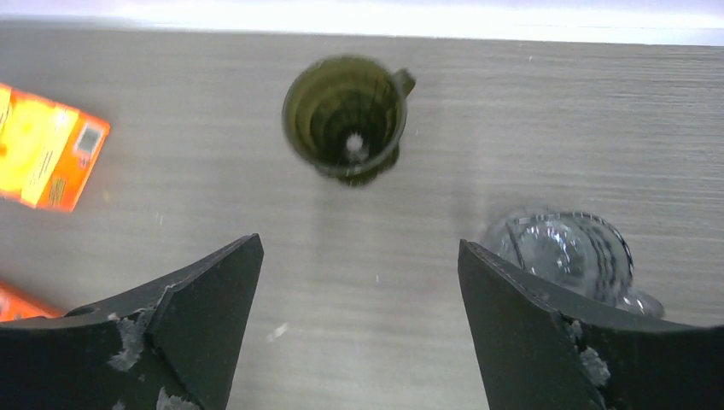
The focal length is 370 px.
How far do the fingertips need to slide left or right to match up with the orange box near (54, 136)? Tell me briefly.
For the orange box near (54, 136): 32.1 centimeters to the left.

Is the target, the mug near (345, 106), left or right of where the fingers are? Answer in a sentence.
I'd say left.

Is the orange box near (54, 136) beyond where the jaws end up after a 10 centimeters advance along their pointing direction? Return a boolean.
true

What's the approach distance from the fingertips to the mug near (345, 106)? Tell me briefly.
Still 21.7 centimeters.

